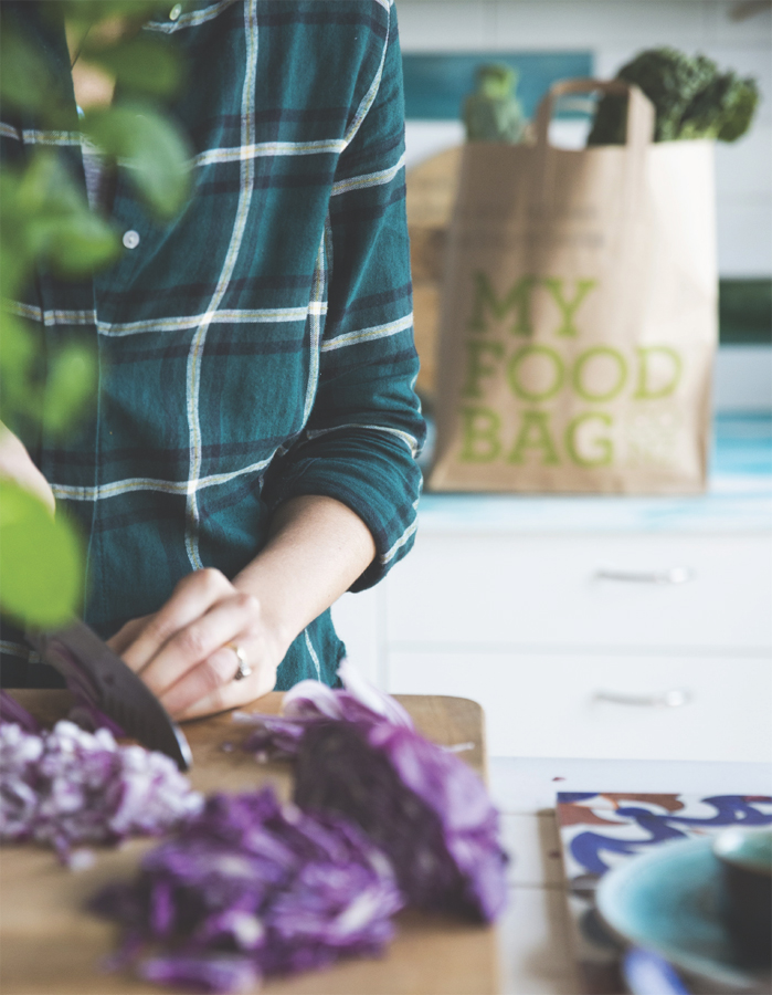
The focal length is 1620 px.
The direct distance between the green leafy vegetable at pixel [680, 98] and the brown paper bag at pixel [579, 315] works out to 1 foot.
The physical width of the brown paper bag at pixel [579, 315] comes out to 1 foot.
